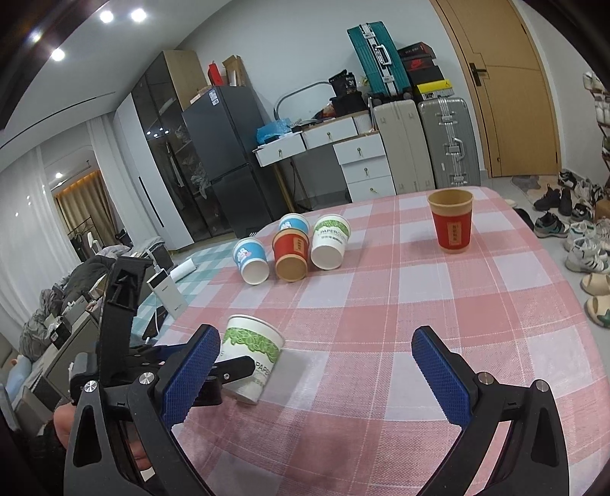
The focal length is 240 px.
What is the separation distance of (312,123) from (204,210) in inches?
62.01

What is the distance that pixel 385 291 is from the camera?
12.38 inches

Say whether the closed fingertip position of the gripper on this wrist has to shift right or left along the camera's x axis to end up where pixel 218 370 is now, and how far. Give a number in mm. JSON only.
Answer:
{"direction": "left", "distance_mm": 80}

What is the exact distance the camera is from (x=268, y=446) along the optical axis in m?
0.18

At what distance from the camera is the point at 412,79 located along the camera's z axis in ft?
3.87

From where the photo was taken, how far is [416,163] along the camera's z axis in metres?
1.44

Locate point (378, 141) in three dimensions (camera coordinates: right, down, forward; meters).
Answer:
(0.449, -0.864, 1.451)

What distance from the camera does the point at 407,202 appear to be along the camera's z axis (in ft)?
1.80

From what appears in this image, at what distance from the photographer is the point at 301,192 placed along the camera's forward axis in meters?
2.35

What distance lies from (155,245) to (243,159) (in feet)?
3.33

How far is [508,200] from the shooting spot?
122.9 cm

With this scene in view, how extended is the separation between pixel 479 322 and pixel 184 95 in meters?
2.78

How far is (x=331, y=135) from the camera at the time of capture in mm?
1527

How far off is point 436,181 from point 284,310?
1.59 meters

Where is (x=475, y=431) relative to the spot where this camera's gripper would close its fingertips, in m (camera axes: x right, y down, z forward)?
(0.046, 0.013, -0.087)

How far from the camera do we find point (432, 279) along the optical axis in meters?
0.30

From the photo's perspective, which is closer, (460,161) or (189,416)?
(189,416)

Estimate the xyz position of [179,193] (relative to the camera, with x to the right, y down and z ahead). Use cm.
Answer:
(-161.7, -84.7, 238.8)

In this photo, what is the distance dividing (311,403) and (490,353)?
0.19m

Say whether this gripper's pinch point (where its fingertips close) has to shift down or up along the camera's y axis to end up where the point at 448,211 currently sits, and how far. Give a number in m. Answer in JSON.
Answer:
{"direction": "up", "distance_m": 0.111}

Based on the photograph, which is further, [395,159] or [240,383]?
[395,159]

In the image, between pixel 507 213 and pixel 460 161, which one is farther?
pixel 460 161

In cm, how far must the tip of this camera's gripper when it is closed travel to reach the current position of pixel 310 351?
15.8

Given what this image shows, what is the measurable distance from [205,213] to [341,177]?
158.4 centimetres

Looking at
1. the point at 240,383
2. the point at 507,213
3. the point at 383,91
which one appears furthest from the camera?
the point at 383,91

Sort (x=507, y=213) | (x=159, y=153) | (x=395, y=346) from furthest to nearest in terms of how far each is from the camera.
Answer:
1. (x=159, y=153)
2. (x=507, y=213)
3. (x=395, y=346)

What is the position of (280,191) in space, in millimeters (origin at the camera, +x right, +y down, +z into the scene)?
(-325, -704, 2179)
